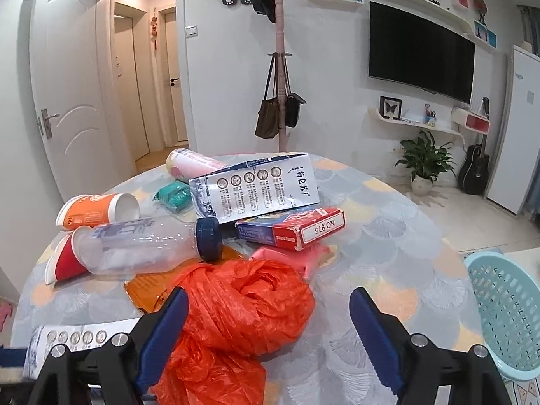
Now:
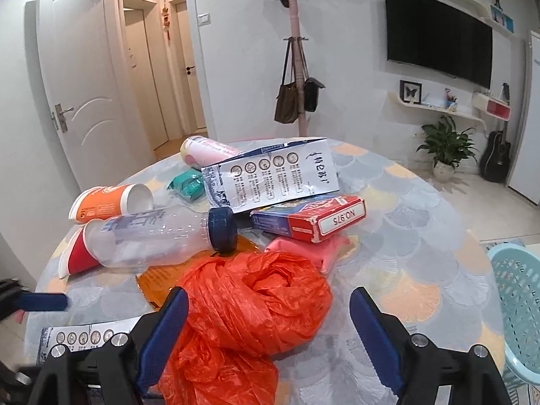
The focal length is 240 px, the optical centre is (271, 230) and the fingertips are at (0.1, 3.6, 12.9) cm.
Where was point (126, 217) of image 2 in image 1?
[114, 225]
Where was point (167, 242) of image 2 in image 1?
[155, 251]
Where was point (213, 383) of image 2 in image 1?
[204, 382]
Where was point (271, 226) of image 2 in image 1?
[255, 235]
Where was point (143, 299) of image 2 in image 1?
[132, 306]
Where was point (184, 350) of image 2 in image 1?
[176, 351]
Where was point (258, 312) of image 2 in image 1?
[247, 313]
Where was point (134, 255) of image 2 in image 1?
[122, 262]
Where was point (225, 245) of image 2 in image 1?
[211, 254]
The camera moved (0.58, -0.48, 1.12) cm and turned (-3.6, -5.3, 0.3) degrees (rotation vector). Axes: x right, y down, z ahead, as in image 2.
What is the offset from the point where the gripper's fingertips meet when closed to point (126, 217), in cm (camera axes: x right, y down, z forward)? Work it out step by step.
Match in image 1: (114, 225)
Lens distortion: too large to triangulate
Depth by eye ≈ 21.0 cm
Right of the camera ≈ -14.6 cm
Down from the camera ≈ -1.3 cm
Offset = (right, down, depth) − fingertips = (-14.6, -1.3, 21.0) − (0.1, 3.6, 12.9) = (-14.7, -4.9, 8.1) cm
Would closing now pinch that exact spot? no
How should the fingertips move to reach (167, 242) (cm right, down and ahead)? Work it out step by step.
Match in image 1: (155, 251)
Lens distortion: too large to triangulate
Depth by eye ≈ 19.8 cm
Right of the camera ≈ -9.2 cm
Down from the camera ≈ 1.1 cm
Offset = (right, down, depth) − fingertips = (-9.2, 1.1, 19.8) − (0.1, 3.6, 12.9) = (-9.3, -2.5, 6.9) cm
Would closing now pinch that exact spot? no
